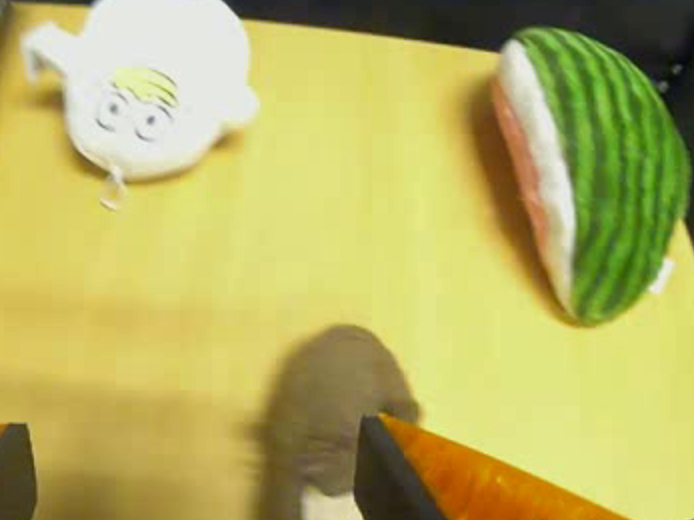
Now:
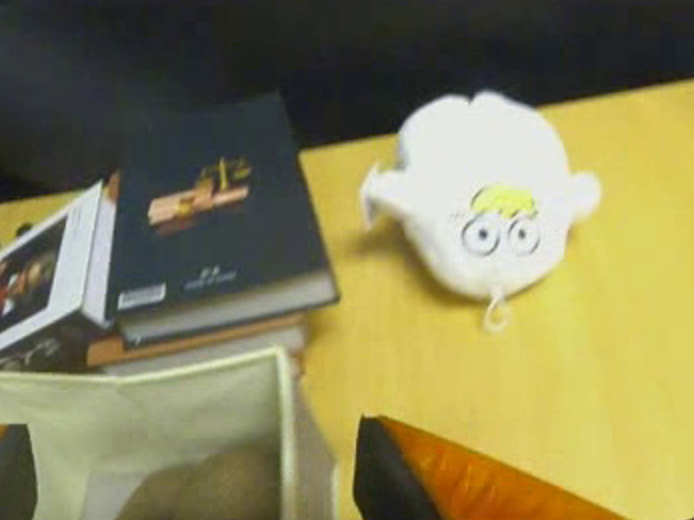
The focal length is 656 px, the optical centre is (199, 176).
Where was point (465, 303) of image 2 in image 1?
[93, 173]
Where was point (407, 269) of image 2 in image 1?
[60, 128]
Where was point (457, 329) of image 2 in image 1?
[82, 196]
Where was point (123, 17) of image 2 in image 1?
out of view
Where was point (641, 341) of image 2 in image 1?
[240, 259]
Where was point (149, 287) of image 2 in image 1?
out of view
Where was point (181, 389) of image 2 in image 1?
out of view
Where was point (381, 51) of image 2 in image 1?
out of view
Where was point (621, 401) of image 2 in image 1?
[187, 308]
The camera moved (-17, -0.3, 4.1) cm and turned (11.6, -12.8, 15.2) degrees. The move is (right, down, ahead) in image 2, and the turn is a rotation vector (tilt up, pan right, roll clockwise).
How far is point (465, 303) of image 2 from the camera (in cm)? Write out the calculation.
Match in image 1: (93, 173)
Lens distortion: too large to triangulate
Depth ~ 50.2 cm
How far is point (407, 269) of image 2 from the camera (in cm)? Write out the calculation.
Match in image 1: (60, 128)
Lens distortion: too large to triangulate
Depth ~ 55.9 cm
